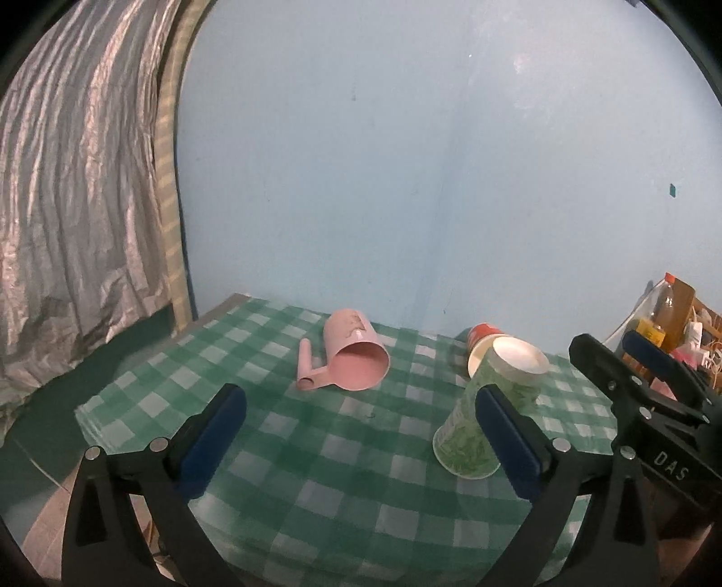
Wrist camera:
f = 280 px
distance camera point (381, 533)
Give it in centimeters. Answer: 16.8 centimeters.
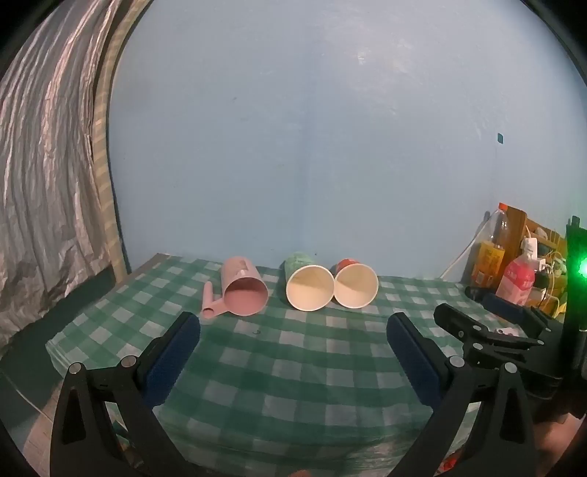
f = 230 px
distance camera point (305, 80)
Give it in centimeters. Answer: 38.8 centimeters.
